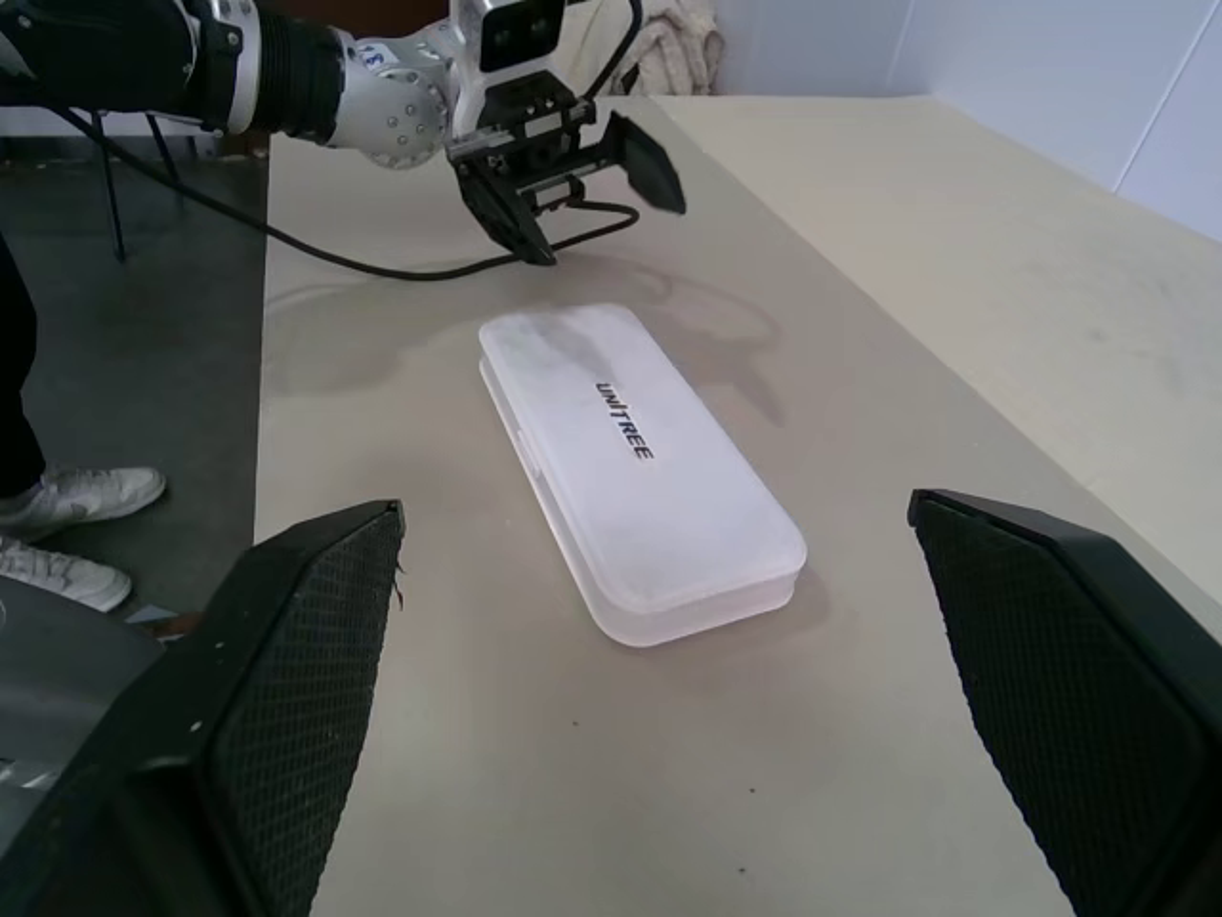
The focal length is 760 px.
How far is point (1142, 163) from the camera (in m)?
0.78
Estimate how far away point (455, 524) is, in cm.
33.4
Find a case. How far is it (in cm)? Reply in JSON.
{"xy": [640, 469], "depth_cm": 33.3}
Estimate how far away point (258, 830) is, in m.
0.06
